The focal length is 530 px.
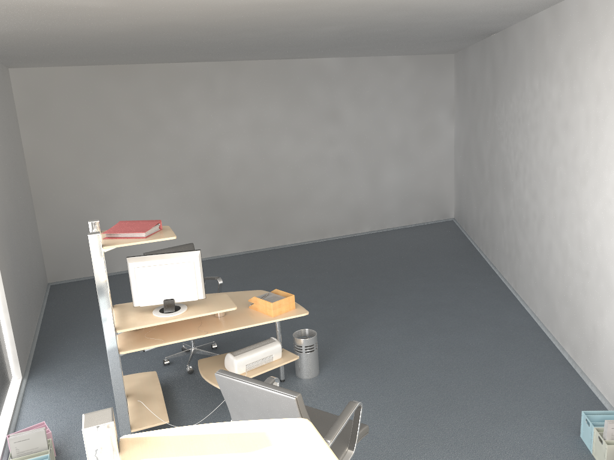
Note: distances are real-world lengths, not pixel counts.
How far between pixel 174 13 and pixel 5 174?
289cm

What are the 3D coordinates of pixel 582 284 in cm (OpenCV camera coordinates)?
(221, 44, 427)

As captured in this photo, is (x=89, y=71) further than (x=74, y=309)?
Yes

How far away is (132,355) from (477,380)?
3.23m

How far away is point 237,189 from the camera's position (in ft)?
27.5

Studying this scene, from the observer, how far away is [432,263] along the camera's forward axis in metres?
7.47

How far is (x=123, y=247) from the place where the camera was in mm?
7914

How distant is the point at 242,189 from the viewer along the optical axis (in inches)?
331

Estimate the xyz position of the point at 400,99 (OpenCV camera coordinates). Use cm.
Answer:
(160, -225, 915)

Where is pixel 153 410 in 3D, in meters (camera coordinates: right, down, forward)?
(-1.15, 1.35, 3.96)

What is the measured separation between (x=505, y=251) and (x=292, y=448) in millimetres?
5794

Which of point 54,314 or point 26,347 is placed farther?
point 54,314

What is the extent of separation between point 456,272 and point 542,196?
6.99 ft

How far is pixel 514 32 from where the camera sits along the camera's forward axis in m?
5.82

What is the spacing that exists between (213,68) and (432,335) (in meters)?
5.07

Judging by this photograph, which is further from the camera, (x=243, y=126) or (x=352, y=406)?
(x=243, y=126)

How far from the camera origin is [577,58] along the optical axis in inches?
165

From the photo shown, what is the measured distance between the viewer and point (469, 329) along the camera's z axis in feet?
17.4

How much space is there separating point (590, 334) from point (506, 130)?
2892 millimetres

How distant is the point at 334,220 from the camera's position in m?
9.12

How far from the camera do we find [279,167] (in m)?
8.58

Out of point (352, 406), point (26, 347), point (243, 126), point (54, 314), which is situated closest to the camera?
point (352, 406)

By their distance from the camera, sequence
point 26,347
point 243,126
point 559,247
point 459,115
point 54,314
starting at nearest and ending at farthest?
point 559,247
point 26,347
point 54,314
point 243,126
point 459,115
